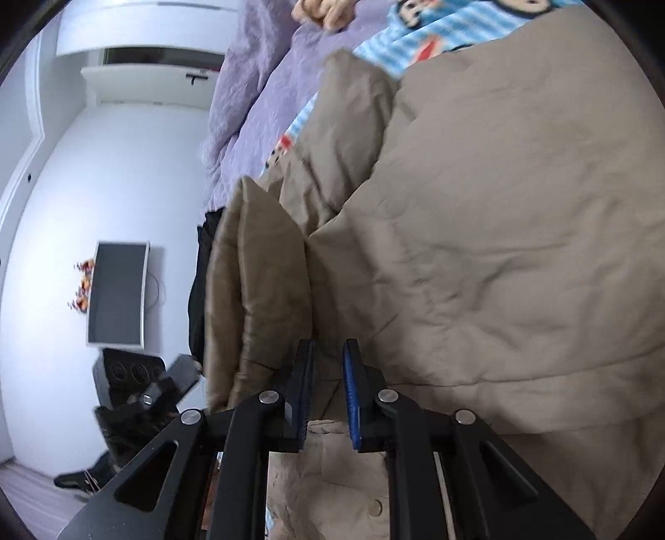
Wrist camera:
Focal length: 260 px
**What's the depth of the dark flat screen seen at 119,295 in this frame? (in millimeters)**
I'd estimate 1267 mm.

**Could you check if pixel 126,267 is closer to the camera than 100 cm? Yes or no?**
No.

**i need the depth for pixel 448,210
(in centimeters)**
Maybe 9.2 cm.

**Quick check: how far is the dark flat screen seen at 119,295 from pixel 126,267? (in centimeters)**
It comes to 19.9 cm.

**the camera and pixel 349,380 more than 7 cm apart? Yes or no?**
Yes.

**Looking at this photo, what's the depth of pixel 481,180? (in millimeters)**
It's about 81 mm away.

